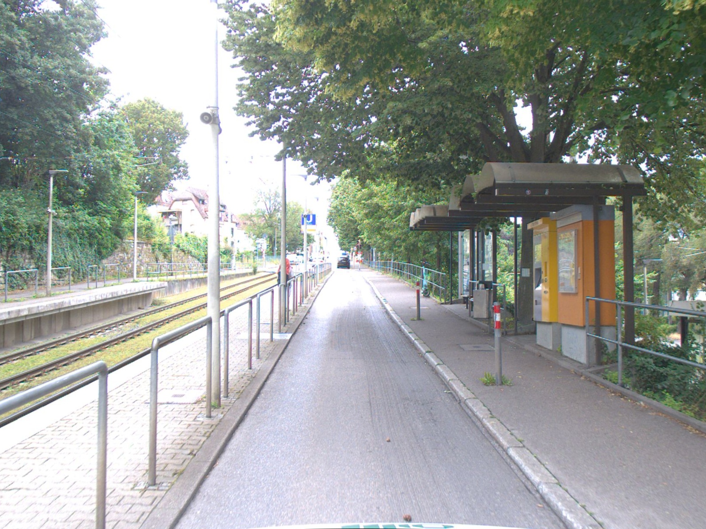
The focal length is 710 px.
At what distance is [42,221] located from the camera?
29834mm

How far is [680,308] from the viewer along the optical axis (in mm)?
6813

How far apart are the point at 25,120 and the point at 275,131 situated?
57.6ft

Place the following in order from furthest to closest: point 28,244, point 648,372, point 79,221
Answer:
point 79,221, point 28,244, point 648,372

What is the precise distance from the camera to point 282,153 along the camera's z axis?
1481 cm

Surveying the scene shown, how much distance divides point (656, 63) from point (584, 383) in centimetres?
348

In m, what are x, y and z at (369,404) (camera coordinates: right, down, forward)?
(0.18, 1.42, 7.54)

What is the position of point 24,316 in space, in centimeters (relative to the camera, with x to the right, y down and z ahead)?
(-910, 138, 1983)

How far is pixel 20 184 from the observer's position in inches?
1204

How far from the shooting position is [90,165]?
3493cm

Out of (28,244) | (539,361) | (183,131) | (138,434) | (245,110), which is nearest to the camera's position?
(138,434)

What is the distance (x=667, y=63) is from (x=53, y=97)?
29625mm

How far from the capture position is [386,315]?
1966 cm

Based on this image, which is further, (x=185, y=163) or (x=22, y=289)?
(x=185, y=163)

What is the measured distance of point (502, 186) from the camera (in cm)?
948

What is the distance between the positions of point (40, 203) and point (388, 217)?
14918 millimetres

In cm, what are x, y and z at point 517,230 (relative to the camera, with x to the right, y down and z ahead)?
(322, -64, 1388)

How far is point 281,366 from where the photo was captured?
10.1 meters

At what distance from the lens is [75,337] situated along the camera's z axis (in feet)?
71.5

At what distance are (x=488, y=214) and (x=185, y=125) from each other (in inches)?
2128

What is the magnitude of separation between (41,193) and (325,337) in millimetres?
21390

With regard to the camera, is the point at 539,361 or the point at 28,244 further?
the point at 28,244

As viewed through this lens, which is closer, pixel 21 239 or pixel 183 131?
pixel 21 239
